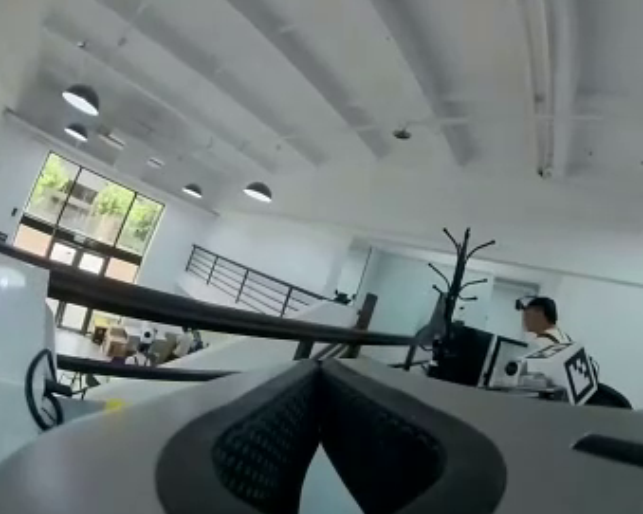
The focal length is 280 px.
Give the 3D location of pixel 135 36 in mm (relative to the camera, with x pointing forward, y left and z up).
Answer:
(2672, 2465, 2824)

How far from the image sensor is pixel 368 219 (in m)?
4.58

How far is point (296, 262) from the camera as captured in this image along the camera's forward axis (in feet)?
17.53

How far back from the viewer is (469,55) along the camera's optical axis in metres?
2.04

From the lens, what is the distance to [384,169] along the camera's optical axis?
4.54m

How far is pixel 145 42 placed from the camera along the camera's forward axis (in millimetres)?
2764

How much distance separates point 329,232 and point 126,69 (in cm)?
439.0

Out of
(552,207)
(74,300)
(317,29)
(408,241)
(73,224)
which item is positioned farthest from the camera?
(73,224)

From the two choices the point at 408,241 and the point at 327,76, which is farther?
the point at 408,241

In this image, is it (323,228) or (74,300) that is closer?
(74,300)

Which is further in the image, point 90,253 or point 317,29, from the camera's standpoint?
point 90,253

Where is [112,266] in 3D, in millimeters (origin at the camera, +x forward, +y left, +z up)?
(5843, 4869, -339)

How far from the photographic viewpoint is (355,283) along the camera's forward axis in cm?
543.5

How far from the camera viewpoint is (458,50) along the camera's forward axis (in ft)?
6.66

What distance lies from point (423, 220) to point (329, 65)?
248.4 cm

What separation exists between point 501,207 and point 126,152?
649.0cm

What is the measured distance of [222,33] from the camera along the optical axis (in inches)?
103.47

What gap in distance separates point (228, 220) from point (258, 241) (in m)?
1.17

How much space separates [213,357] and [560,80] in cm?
369.9

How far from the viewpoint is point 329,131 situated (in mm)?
4014

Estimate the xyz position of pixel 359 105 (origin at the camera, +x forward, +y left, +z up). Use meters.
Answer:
(3.417, -0.511, 1.990)

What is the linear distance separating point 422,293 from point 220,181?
5.20m

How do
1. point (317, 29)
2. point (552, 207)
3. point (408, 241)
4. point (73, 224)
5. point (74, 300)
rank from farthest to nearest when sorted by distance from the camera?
1. point (73, 224)
2. point (408, 241)
3. point (552, 207)
4. point (317, 29)
5. point (74, 300)
